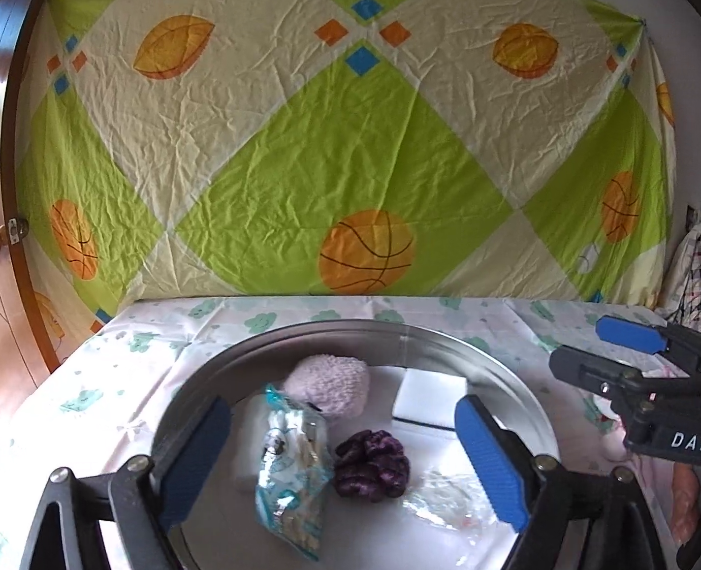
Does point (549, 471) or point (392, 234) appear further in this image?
point (392, 234)

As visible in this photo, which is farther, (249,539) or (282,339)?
(282,339)

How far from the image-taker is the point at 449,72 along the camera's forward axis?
364mm

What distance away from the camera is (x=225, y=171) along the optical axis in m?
0.407

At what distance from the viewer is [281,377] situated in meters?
0.288

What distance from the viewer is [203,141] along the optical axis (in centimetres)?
38.6

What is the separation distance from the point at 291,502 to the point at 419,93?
48.1 cm

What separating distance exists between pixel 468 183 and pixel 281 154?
27.5 centimetres

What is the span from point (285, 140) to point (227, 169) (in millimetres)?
93

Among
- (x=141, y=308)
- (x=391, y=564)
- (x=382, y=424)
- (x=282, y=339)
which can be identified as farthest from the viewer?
(x=141, y=308)

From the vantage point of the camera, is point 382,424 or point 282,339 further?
point 282,339

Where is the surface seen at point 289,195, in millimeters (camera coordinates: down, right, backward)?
(-130, -86, -428)

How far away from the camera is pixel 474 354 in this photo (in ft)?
0.822

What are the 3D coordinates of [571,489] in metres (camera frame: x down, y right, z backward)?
(0.051, 0.059, -0.052)

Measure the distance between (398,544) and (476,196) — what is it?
17.87 inches

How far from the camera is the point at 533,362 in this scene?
0.340m

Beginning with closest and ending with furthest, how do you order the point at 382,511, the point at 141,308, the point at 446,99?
the point at 382,511
the point at 446,99
the point at 141,308

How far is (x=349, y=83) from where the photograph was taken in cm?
37.0

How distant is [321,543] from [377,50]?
21.35 inches

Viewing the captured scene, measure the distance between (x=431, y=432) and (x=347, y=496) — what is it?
3.70 inches

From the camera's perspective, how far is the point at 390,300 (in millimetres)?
505

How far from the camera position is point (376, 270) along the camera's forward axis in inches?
19.29

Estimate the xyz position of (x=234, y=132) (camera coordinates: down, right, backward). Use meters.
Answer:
(-0.222, -0.163, -0.387)
